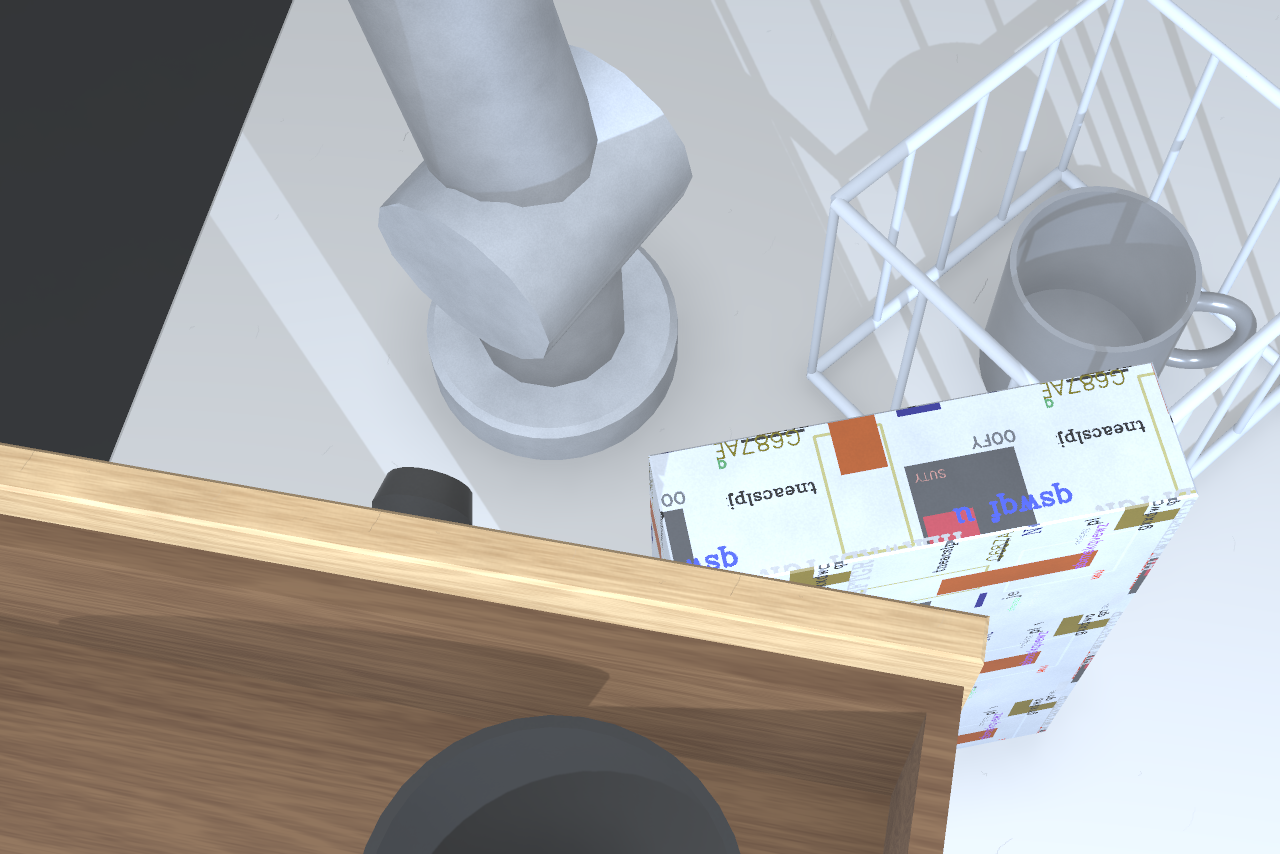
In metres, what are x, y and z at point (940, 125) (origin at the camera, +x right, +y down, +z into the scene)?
(0.135, -0.136, 0.846)

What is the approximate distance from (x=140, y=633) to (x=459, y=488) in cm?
10.2

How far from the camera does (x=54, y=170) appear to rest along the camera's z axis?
6.994ft

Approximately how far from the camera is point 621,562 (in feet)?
1.46

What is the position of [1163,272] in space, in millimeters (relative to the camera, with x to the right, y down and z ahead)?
(262, -77, 941)

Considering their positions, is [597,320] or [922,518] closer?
[922,518]

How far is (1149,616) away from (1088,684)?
4.8 cm

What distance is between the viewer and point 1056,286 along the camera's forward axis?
1.00 m

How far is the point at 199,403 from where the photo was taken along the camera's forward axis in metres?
0.99

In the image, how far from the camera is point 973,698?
82.5 cm

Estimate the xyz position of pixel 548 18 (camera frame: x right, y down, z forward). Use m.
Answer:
(-0.037, -0.165, 0.759)

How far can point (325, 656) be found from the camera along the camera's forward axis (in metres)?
0.51

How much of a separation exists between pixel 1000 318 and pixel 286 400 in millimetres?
372

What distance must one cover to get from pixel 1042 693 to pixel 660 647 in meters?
0.43

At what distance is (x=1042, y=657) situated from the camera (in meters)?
0.79

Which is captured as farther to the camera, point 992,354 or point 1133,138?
point 1133,138

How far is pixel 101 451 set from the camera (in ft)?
6.51

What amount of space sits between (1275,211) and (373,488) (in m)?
0.51

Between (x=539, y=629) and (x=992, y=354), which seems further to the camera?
(x=992, y=354)

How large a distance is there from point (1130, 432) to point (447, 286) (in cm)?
34.0

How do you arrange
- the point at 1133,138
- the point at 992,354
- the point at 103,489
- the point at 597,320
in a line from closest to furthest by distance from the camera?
1. the point at 103,489
2. the point at 992,354
3. the point at 597,320
4. the point at 1133,138

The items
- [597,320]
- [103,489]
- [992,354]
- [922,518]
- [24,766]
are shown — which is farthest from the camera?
[597,320]

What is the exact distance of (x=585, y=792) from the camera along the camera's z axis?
0.48m
